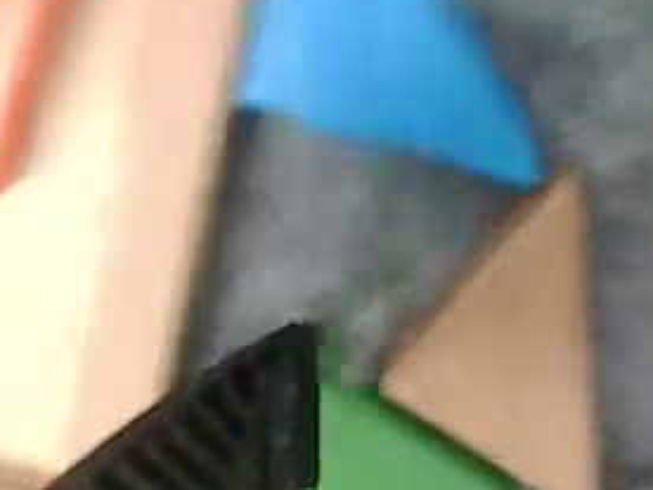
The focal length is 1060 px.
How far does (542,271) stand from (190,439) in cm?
4.3

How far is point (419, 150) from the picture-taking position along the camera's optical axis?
0.12 metres

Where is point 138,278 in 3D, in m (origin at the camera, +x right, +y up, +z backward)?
(-0.022, -0.004, -0.128)

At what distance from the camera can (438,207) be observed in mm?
127

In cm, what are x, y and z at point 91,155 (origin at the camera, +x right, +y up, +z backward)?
(-2.7, 1.1, -12.6)

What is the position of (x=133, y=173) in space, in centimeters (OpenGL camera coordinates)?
(-2.2, 0.8, -12.3)

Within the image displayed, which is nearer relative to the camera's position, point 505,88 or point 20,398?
point 505,88

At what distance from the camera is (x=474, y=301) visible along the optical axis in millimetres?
122

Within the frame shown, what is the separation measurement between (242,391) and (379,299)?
0.086 ft

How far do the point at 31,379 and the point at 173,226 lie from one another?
0.03 meters

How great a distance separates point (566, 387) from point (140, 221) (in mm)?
53

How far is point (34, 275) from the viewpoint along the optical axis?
0.438ft

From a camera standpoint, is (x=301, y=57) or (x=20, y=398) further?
(x=20, y=398)

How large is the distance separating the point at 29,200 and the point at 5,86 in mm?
16

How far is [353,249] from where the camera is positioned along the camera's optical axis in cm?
13.0

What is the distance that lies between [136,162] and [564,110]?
1.94 inches

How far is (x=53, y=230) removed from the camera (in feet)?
0.43

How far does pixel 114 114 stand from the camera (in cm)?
12.4

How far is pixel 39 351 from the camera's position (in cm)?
13.8

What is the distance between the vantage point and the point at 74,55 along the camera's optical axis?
0.395ft
